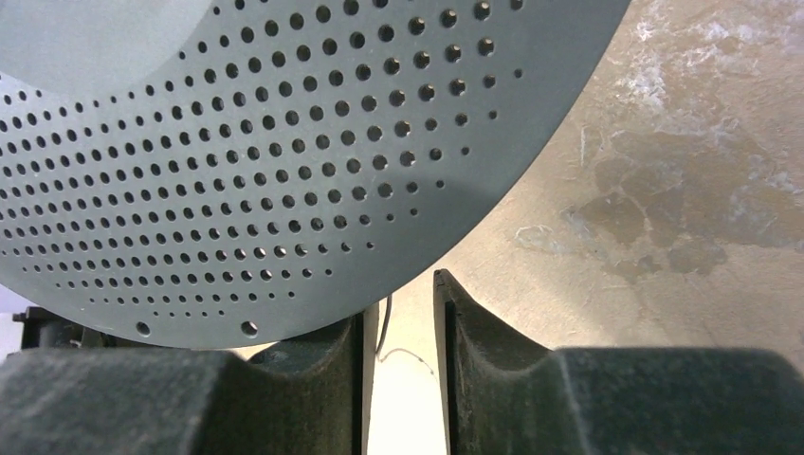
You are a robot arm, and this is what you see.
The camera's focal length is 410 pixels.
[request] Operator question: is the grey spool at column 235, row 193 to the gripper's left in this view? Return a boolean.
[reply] True
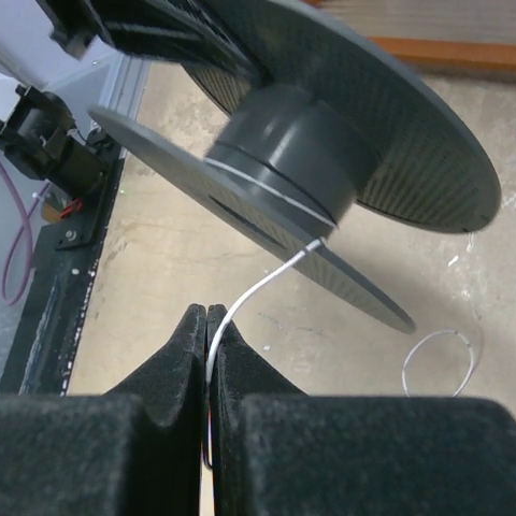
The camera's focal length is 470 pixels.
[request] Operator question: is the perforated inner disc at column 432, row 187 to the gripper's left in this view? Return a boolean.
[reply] False
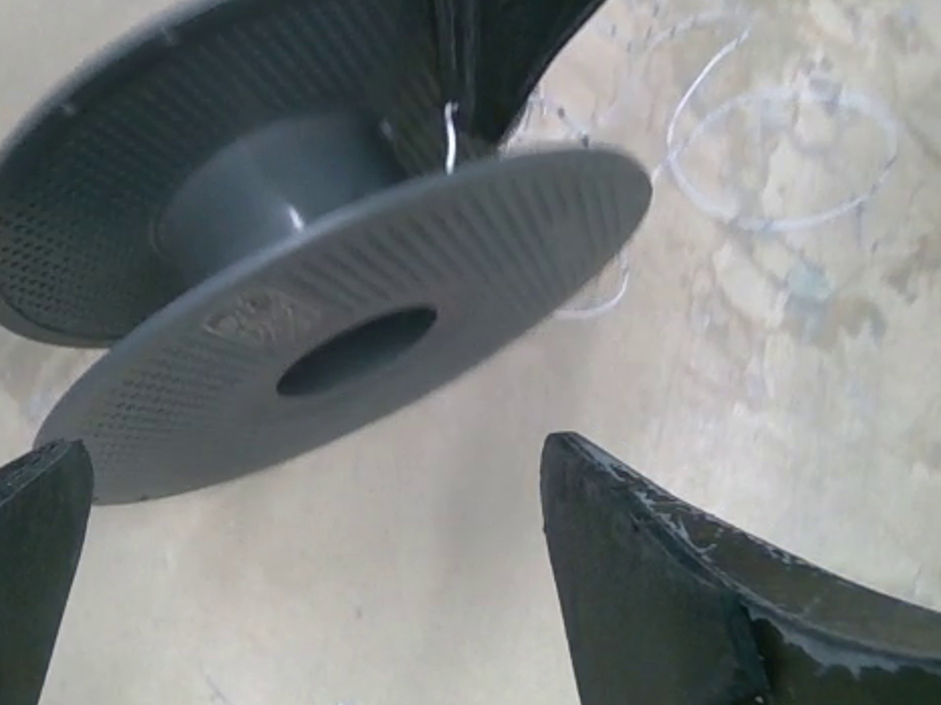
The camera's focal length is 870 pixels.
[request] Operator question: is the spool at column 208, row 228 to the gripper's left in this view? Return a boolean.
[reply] True
